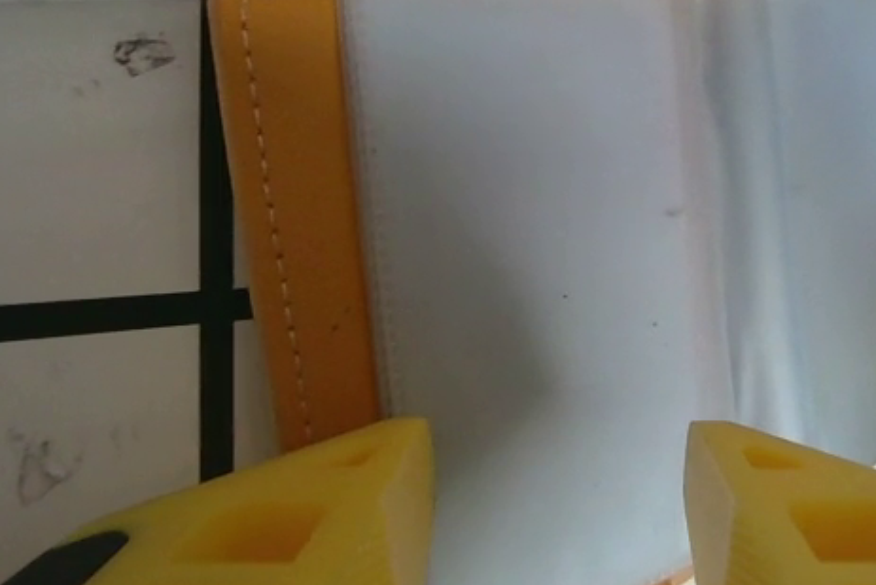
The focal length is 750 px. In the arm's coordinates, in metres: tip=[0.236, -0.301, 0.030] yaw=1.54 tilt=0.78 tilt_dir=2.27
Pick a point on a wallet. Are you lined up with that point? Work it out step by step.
Wallet: pixel (566, 214)
Going straight down, the gripper lands at: (523, 438)
Offset right in the picture ~ 0.007 m
Offset up in the picture ~ 0.029 m
Picture right, in the arm's axes = (cos(yaw), sin(yaw)) = (cos(1.54), sin(1.54)) = (0.031, 1.000)
Picture up, in the arm's axes = (-sin(yaw), cos(yaw)) = (-1.000, 0.031)
Move = offset right * picture right + offset up * picture up = 0.007 * (0.031, 1.000) + 0.029 * (-1.000, 0.031) = (-0.029, 0.008) m
New position = tip + move = (0.236, -0.301) + (-0.029, 0.008) = (0.207, -0.293) m
Length of the move = sqrt((-0.029)**2 + 0.008**2) = 0.030 m
Lined up (within 0.02 m)? 0.030 >= 0.02, so no
